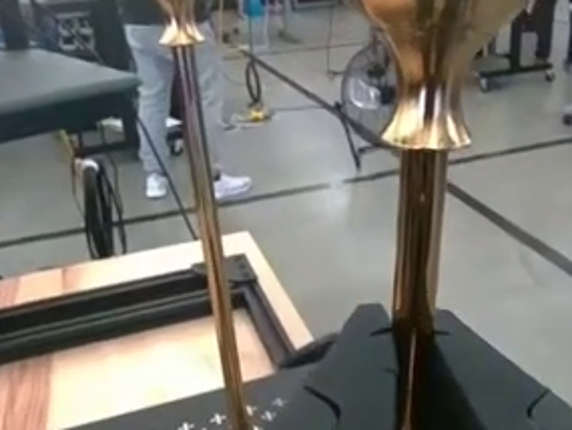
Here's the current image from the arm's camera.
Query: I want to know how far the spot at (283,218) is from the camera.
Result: about 285.7 cm
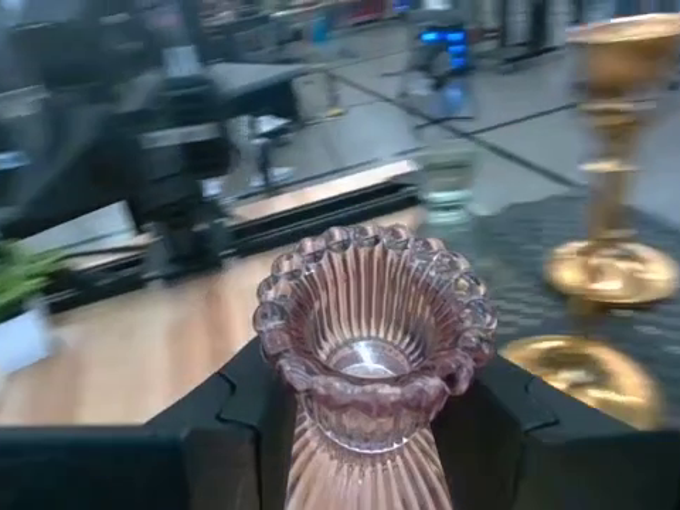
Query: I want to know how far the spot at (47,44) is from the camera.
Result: about 29.0 cm
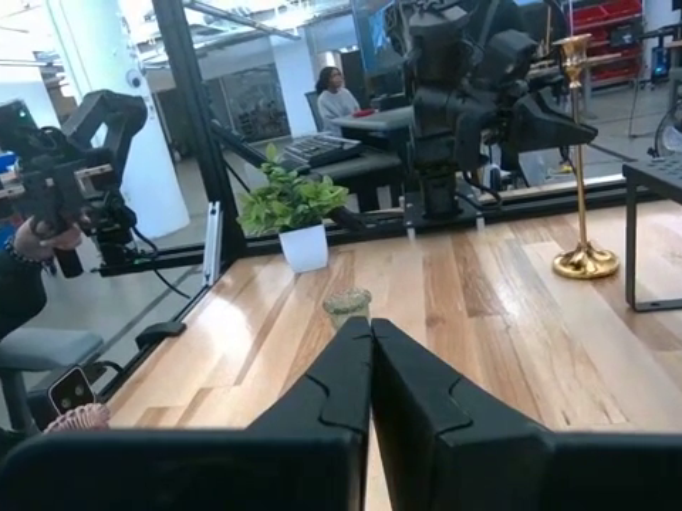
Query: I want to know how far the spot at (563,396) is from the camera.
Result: about 34.6 cm
